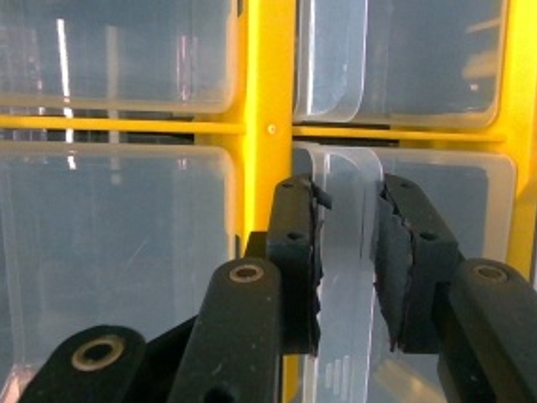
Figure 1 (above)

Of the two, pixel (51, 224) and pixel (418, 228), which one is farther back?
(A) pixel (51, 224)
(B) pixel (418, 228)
(A) pixel (51, 224)
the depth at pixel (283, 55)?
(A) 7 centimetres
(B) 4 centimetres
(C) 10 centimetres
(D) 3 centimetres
(C) 10 centimetres
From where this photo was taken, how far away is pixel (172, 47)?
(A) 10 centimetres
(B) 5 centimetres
(A) 10 centimetres
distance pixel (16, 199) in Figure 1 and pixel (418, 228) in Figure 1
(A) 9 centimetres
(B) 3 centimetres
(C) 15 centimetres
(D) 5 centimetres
(A) 9 centimetres
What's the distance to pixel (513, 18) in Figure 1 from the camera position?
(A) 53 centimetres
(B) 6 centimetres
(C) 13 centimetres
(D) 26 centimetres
(C) 13 centimetres
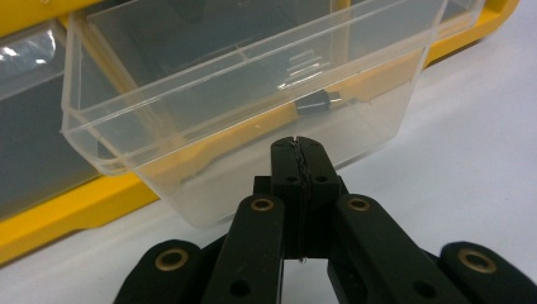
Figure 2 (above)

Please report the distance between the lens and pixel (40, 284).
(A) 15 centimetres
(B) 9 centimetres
(A) 15 centimetres
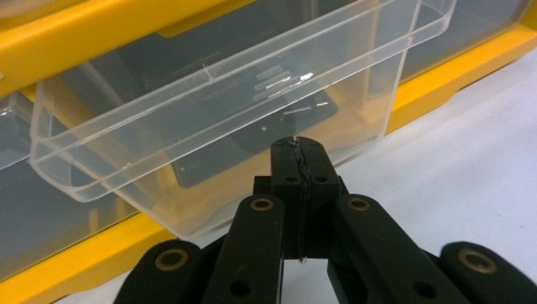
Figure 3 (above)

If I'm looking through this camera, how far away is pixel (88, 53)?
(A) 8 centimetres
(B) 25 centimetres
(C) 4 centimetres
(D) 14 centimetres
(A) 8 centimetres
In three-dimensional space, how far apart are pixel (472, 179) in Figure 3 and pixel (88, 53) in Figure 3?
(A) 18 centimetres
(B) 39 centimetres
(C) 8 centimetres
(A) 18 centimetres
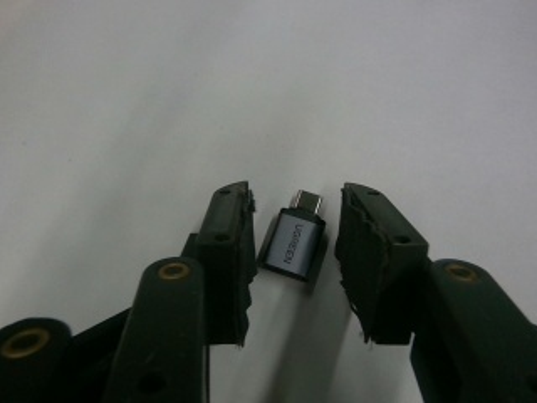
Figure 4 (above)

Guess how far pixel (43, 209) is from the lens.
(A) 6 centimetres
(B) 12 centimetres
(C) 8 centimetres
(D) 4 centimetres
(B) 12 centimetres
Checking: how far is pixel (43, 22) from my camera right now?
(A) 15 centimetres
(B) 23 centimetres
(A) 15 centimetres
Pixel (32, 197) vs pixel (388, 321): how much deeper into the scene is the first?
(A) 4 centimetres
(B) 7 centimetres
(A) 4 centimetres
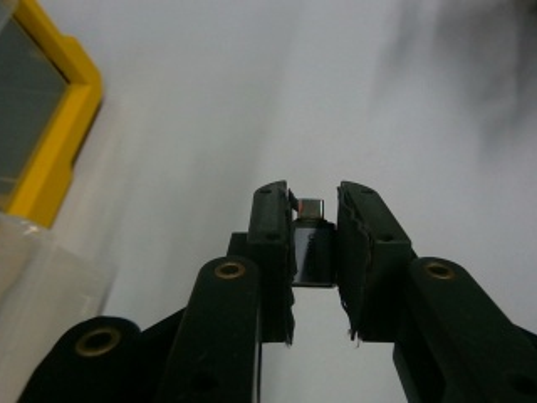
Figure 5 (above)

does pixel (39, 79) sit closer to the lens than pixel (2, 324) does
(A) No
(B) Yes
(A) No
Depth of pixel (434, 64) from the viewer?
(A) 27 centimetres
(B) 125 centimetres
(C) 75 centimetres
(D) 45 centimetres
(A) 27 centimetres
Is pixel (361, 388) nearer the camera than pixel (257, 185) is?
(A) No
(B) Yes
(B) Yes
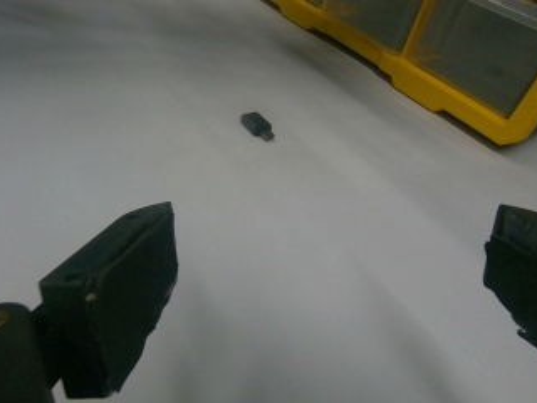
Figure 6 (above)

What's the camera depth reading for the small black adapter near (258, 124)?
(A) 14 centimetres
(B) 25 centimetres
(B) 25 centimetres
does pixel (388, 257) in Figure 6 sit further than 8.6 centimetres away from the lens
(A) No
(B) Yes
(B) Yes
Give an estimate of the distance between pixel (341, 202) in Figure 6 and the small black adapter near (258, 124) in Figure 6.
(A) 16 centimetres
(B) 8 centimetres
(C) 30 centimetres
(B) 8 centimetres
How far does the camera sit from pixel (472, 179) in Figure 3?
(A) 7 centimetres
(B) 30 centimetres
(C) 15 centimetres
(C) 15 centimetres
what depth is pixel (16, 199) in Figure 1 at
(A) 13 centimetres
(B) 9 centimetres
(B) 9 centimetres
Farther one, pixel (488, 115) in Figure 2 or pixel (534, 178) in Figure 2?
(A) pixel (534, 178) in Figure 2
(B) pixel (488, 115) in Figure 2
(B) pixel (488, 115) in Figure 2
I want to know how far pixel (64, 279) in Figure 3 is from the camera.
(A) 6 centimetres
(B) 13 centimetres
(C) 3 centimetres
(B) 13 centimetres
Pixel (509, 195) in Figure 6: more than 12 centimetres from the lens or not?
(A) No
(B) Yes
(B) Yes
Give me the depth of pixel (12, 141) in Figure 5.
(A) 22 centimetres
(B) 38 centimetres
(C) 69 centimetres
(A) 22 centimetres
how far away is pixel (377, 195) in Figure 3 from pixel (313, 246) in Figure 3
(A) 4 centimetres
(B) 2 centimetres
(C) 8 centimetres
(C) 8 centimetres
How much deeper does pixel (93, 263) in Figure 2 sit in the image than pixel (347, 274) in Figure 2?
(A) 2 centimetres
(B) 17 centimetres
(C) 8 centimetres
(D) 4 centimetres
(C) 8 centimetres
